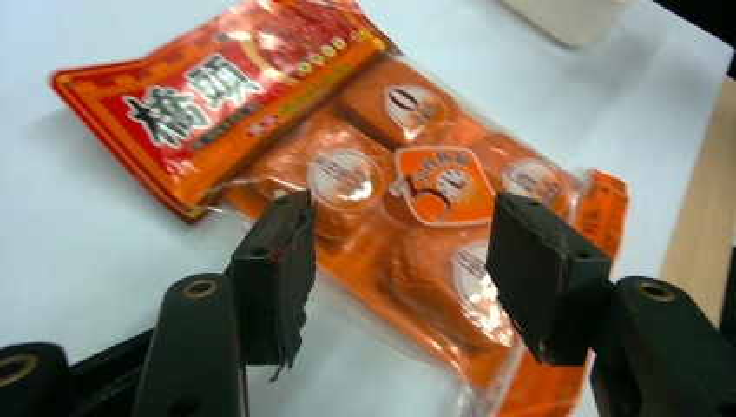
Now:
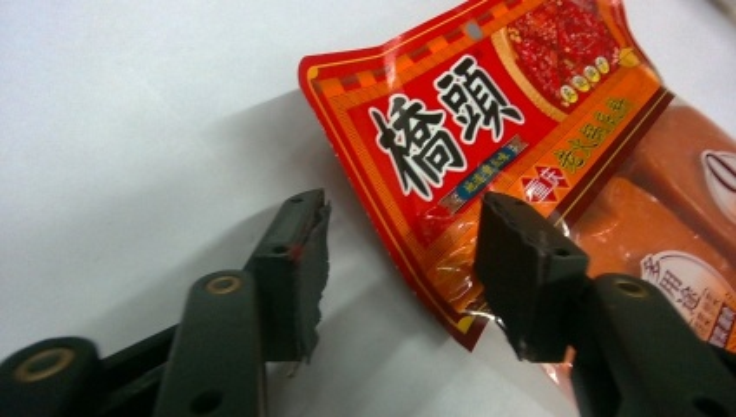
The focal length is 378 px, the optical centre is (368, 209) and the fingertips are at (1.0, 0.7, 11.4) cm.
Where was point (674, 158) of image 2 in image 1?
[365, 95]
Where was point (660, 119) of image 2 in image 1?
[366, 72]
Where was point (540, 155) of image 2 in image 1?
[272, 109]
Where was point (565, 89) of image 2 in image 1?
[301, 64]
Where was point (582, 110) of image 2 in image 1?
[313, 76]
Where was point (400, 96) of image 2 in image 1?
[155, 87]
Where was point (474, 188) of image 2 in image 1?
[214, 136]
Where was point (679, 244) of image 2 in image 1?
[348, 144]
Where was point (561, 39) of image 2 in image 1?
[300, 30]
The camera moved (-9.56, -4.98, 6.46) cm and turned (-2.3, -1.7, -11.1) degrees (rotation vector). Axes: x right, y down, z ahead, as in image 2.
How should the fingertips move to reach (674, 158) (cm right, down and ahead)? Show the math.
Same point in image 1: (365, 95)
Lens distortion: small
With the camera's turn undone = (365, 95) rotated by (2.3, 1.7, 11.1) degrees = (400, 81)
Disparity in x = 400 - 674 = -274 px
Pixels from centre = 400 - 368 = 32 px
Depth = (focal length · move right - pixels from centre · move ahead) / disparity = (378 · (-9.56) - 32 · 6.46) / (-274) = (-3613.68 - 206.72) / (-274) = -3820.4 / (-274) = 13.9 cm
Right of the camera = (x - centre x) · depth / focal length = (674 - 368) · 13.9 / 378 = 11.3 cm
Down from the camera = (y - centre y) · depth / focal length = (158 - 209) · 13.9 / 378 = -1.9 cm
From the fingertips = (right, down, depth) - fingertips = (11.3, -1.9, 13.9) - (1.0, 0.7, 11.4) = (10.3, -2.6, 2.5) cm
Between the fingers? no
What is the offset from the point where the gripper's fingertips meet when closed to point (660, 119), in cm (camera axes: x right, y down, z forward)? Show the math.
Same point in image 1: (366, 72)
Lens distortion: small
With the camera's turn undone = (366, 72) rotated by (2.3, 1.7, 11.1) degrees = (406, 58)
Disparity in x = 406 - 660 = -254 px
Pixels from centre = 406 - 368 = 38 px
Depth = (focal length · move right - pixels from centre · move ahead) / disparity = (378 · (-9.56) - 38 · 6.46) / (-254) = (-3613.68 - 245.48) / (-254) = -3859.16 / (-254) = 15.2 cm
Right of the camera ≈ 11.9 cm
Down from the camera ≈ -3.7 cm
From the fingertips = (right, down, depth) - fingertips = (11.9, -3.7, 15.2) - (1.0, 0.7, 11.4) = (10.9, -4.4, 3.8) cm
Between the fingers? no
